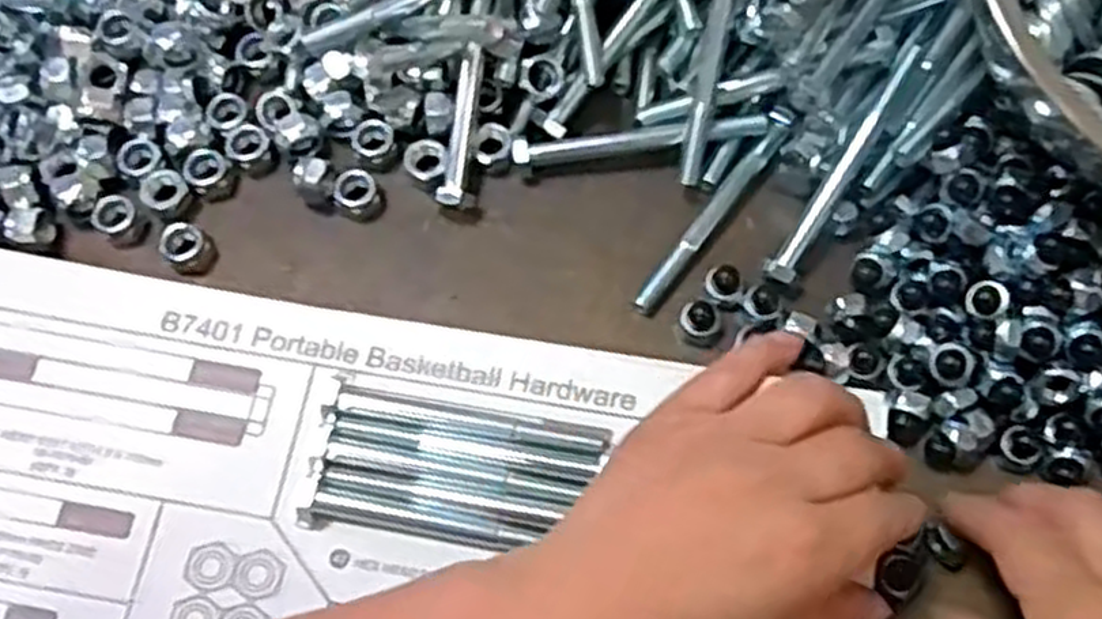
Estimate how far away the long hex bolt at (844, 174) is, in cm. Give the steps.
Opposite edges: (923, 47), (774, 282)
Real size ≈ 11.0 cm
Size in the image = √((923 - 774)² + (282 - 47)²) = 278 px
Focal length ≈ 1010 px
Depth = focal length × real size / size in the image = 1010 × 11.0 / 278 = 40.0 cm
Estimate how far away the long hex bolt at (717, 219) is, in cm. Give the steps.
Opposite edges: (791, 112), (641, 315)
Real size ≈ 10.4 cm
Size in the image = √((791 - 641)² + (315 - 112)²) = 252 px
Depth = focal length × real size / size in the image = 1010 × 10.4 / 252 = 41.7 cm
